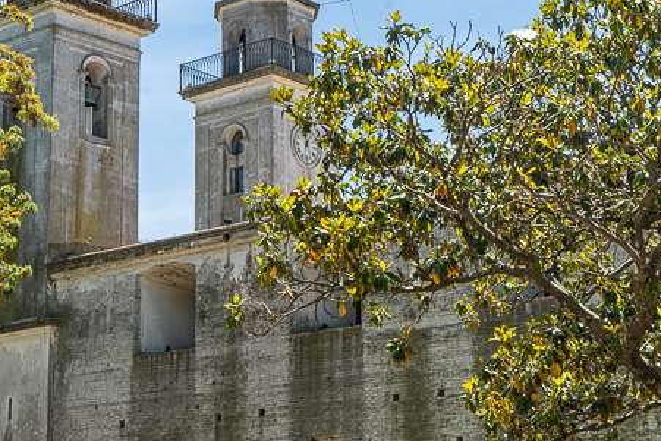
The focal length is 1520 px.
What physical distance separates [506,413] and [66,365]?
13.9 metres

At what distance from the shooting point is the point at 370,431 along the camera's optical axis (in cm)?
2457

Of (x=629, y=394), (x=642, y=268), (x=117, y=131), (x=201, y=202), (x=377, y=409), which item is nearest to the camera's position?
(x=642, y=268)

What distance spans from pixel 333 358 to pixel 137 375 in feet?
14.0

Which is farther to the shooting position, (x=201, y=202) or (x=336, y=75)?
(x=201, y=202)

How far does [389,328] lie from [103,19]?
1073 cm

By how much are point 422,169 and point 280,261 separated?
167 cm

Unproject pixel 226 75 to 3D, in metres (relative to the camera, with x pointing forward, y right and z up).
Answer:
(40.71, -2.78, 3.88)

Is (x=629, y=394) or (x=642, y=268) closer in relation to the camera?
(x=642, y=268)

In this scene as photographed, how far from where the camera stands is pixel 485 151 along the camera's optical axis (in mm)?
14622

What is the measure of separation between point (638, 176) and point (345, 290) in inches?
120

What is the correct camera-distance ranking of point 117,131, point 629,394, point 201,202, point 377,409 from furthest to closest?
point 201,202
point 117,131
point 377,409
point 629,394

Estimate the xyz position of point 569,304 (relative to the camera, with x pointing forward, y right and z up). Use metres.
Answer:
(14.19, 2.21, -0.78)

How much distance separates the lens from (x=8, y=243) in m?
24.3

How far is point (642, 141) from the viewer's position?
14.3m

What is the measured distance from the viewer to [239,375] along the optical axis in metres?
26.3

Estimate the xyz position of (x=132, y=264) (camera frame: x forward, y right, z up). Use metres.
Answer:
(28.02, -3.65, -0.81)

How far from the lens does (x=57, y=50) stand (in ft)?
101

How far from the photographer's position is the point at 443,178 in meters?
14.2

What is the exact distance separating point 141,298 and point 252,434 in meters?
3.73

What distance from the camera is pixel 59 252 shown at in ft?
96.9

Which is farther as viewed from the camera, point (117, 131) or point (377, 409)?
point (117, 131)

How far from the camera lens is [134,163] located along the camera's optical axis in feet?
103
